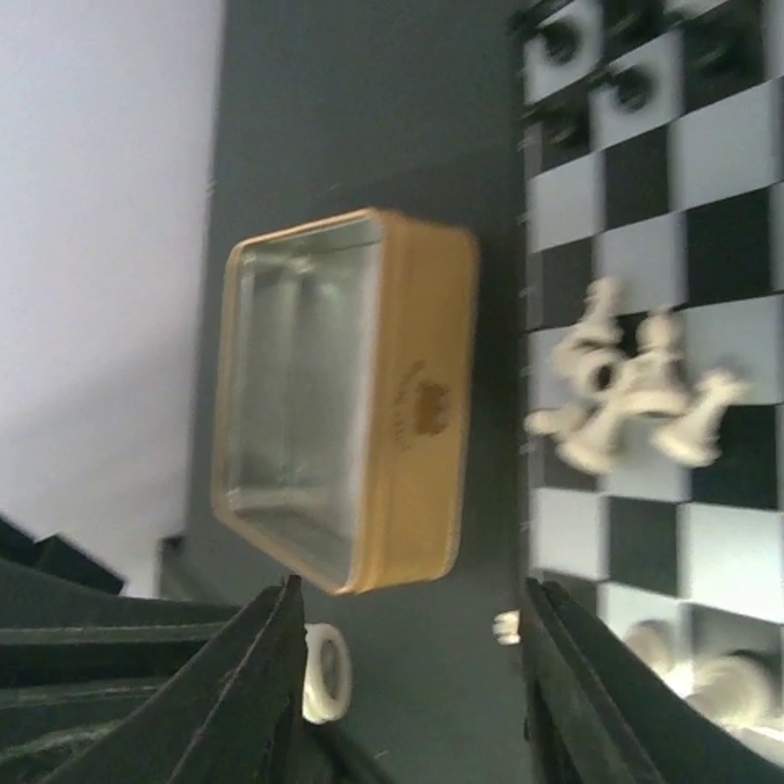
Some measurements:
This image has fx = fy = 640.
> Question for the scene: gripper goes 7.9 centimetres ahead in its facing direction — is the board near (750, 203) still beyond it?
yes
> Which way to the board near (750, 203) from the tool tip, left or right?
right
